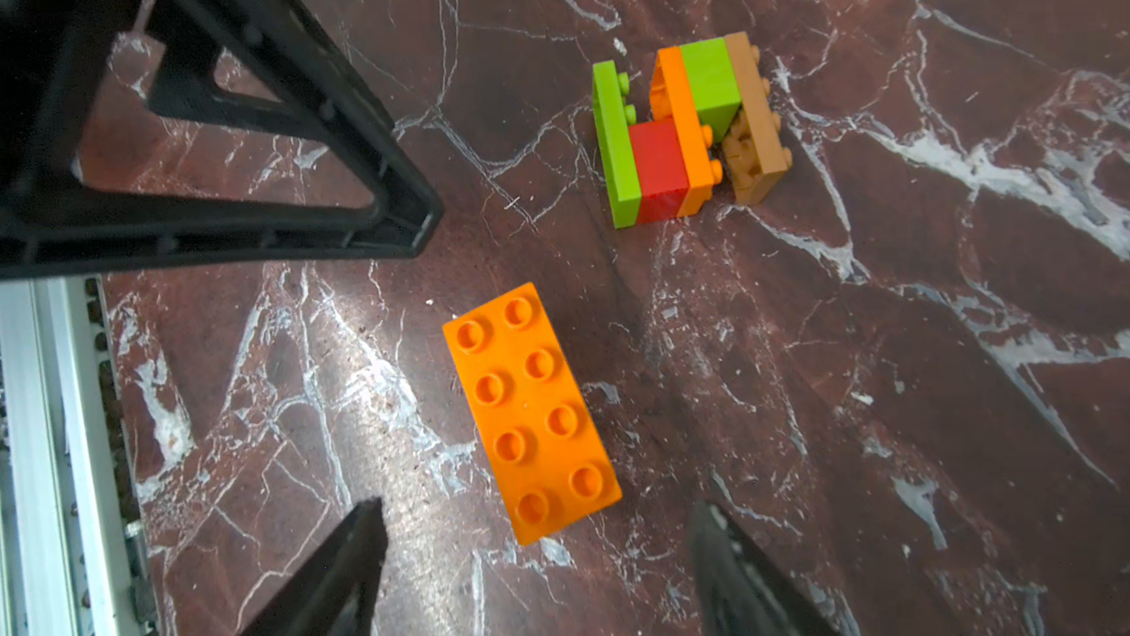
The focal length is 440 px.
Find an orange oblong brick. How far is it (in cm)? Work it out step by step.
Location: (532, 418)
Endpoints: (479, 434), (580, 391)
Apparent size = √((580 - 479)² + (434 - 391)²) = 110 px
Physical size ≈ 3.2 cm
Distance from the camera = focal length · physical size / apparent size = 440 · 3.2 / 110 = 12.8 cm
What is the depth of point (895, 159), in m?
0.203
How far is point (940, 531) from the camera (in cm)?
16.6
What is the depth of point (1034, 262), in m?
0.185
